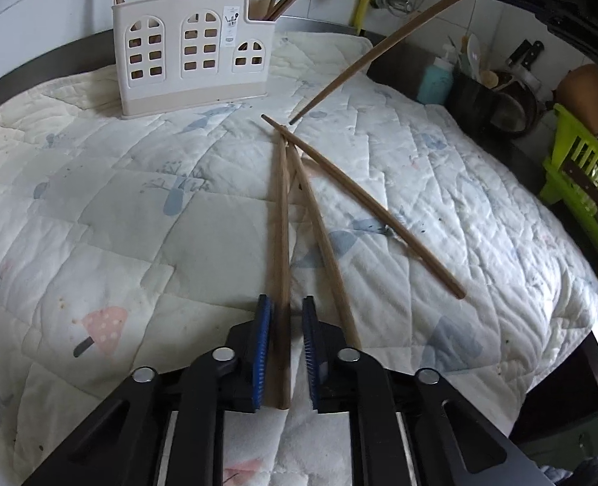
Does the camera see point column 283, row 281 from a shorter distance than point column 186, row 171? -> Yes.
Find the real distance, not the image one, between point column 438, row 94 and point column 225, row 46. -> About 45.0 centimeters.
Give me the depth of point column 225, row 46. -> About 22.5 centimeters.
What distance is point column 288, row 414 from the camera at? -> About 9.5 centimeters.
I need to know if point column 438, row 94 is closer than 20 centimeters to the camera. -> No.
